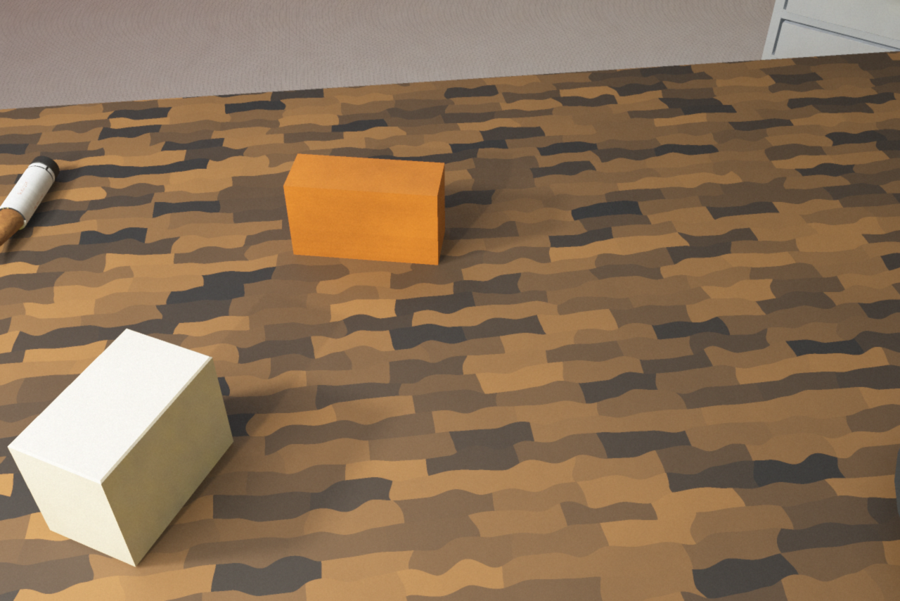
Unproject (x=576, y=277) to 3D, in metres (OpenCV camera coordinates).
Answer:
(0.068, -0.012, 0.490)

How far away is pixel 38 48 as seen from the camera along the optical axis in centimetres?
217.0

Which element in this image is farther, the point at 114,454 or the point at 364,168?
the point at 364,168

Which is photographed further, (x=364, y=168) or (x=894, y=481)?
(x=364, y=168)

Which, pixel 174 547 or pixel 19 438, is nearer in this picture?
pixel 19 438

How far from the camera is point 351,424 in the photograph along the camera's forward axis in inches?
16.29

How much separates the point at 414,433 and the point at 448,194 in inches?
7.32

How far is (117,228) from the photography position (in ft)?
1.718

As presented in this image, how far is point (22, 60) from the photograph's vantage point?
2.125 meters

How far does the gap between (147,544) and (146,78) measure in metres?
1.885

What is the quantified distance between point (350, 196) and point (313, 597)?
209 millimetres

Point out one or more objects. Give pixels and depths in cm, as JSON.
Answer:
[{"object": "block", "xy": [366, 208], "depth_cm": 47.8}]

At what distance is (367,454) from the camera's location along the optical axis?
401 millimetres

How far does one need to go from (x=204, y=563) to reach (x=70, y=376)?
0.132 metres

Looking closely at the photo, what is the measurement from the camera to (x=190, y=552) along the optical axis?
0.364 metres

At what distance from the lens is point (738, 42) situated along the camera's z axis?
2.183 meters

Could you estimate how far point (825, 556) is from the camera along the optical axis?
363mm

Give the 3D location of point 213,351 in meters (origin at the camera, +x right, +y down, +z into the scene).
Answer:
(-0.117, 0.025, 0.449)
